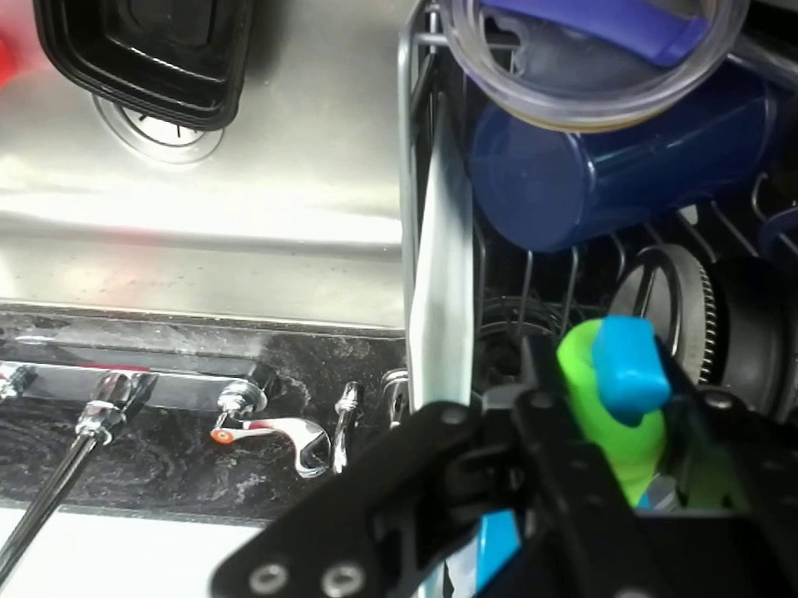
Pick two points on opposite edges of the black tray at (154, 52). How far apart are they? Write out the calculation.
True size ≈ 15.1 cm
Edge pixels: (54, 65), (244, 65)
Size in the image = 244 - 54 = 190 px
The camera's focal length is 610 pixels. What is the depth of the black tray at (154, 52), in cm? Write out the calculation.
Distance from the camera = focal length * true size / size in the image = 610 * 15.1 / 190 = 48.5 cm
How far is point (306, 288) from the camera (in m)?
0.572
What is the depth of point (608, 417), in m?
0.138
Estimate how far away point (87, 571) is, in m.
0.500
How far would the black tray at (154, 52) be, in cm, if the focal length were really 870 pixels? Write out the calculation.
Distance from the camera = focal length * true size / size in the image = 870 * 15.1 / 190 = 69.1 cm
